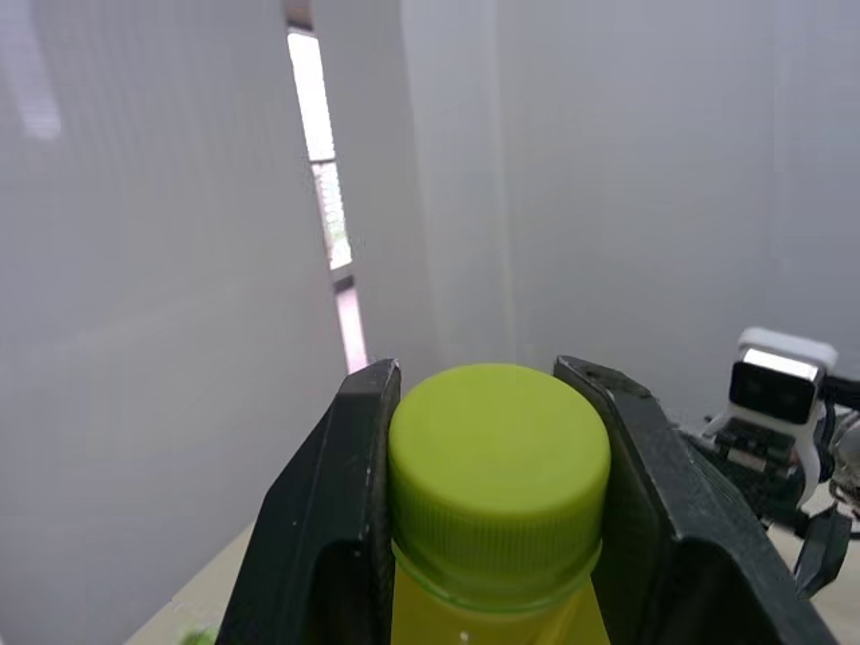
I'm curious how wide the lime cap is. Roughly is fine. about 1 in
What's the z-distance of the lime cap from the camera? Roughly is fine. about 3 in
